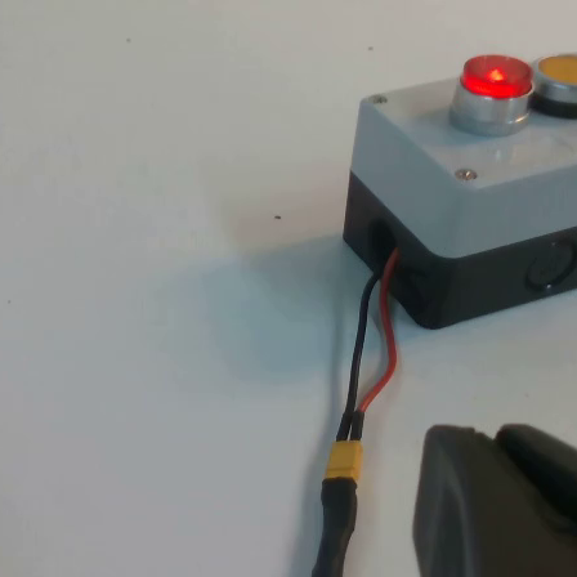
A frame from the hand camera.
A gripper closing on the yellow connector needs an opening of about eleven millimetres.
